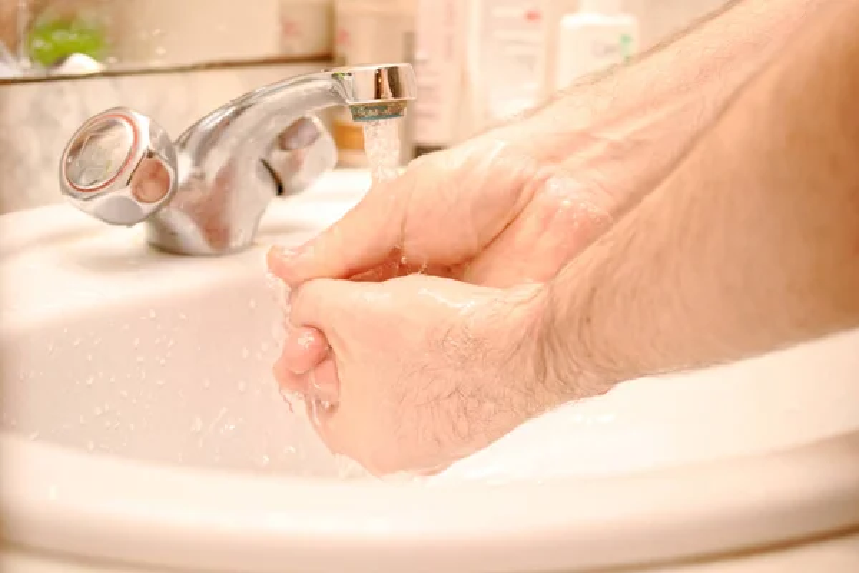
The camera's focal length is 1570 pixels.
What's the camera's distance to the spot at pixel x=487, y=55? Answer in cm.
96.9 centimetres
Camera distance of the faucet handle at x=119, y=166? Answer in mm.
701 millimetres
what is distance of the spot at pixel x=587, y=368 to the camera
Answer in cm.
60.3 centimetres
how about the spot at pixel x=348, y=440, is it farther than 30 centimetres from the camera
yes
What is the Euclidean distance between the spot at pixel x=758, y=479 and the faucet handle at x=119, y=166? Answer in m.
0.325 metres
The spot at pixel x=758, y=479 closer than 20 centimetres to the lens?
no
